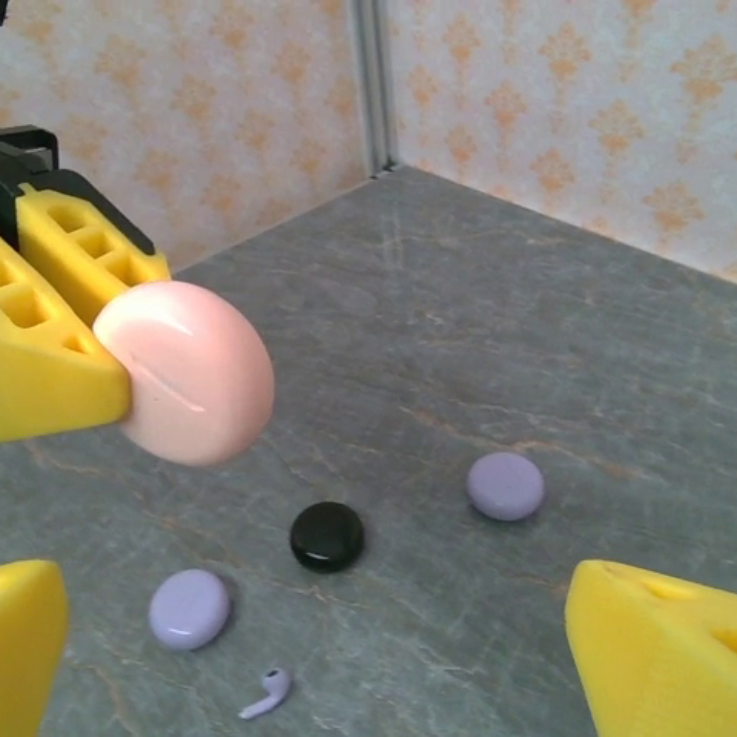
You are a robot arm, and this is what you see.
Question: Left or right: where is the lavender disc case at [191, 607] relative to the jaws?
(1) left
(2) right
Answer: (1)

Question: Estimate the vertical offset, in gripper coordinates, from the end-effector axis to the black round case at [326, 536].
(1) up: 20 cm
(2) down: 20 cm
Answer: (2)

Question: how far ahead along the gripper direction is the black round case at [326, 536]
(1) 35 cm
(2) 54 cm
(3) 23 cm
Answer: (3)

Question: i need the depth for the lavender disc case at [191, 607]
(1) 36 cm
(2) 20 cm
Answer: (1)

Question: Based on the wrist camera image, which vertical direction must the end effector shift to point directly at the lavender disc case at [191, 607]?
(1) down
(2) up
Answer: (1)

